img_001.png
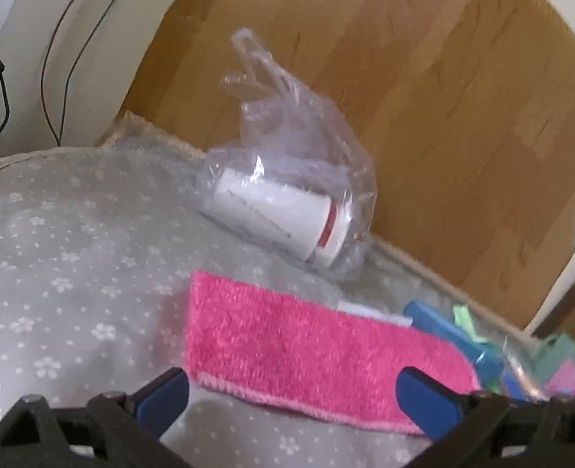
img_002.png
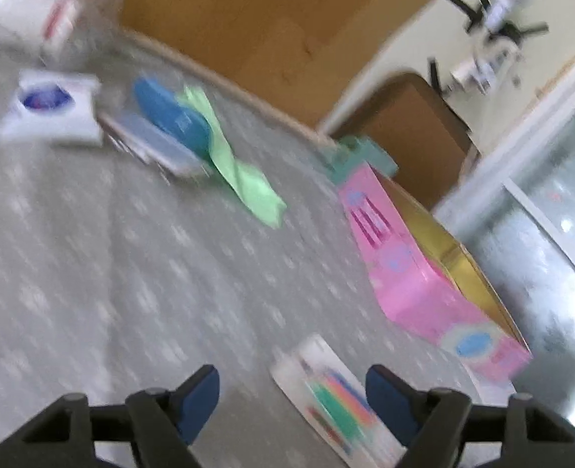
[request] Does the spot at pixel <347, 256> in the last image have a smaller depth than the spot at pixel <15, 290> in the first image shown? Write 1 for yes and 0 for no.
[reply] 0
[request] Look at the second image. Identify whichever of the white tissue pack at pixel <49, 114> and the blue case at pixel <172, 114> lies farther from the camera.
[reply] blue case
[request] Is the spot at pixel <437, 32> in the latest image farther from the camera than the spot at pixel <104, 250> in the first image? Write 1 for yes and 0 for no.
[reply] 1
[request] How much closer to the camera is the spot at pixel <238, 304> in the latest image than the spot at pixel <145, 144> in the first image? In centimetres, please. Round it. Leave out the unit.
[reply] 23
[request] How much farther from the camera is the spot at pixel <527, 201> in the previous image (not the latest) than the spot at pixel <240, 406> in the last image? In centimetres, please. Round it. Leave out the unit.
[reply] 32
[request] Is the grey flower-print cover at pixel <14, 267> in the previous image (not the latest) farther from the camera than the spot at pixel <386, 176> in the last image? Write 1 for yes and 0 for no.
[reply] 0
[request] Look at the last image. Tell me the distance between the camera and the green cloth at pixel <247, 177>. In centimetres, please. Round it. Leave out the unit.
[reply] 40
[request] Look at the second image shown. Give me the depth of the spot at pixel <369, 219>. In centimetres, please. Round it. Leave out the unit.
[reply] 50
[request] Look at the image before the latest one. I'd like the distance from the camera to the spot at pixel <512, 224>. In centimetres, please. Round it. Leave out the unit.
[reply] 52
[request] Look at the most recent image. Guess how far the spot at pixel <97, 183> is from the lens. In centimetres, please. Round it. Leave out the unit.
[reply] 24
